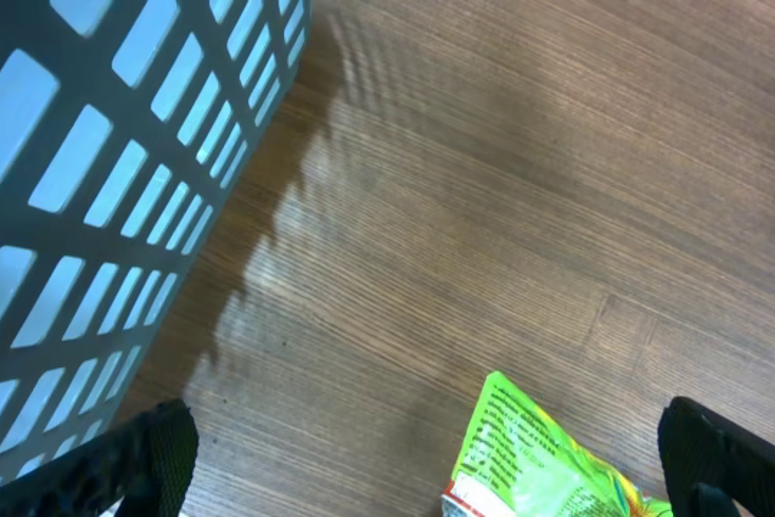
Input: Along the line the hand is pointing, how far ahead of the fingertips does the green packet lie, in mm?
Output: ~103 mm.
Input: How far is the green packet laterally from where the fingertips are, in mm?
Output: Right 52 mm.
